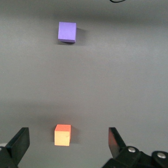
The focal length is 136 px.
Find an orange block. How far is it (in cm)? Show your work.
Location: (62, 134)
Edges: (62, 145), (62, 124)
Size in pixels = 145 − 124 = 21 px
True size ≈ 8.3 cm
Distance from the camera = focal length × true size ÷ size in pixels = 136 × 8.3 ÷ 21 = 53.8 cm
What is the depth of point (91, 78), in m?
0.57
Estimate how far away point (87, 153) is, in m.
0.61
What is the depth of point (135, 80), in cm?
56.0
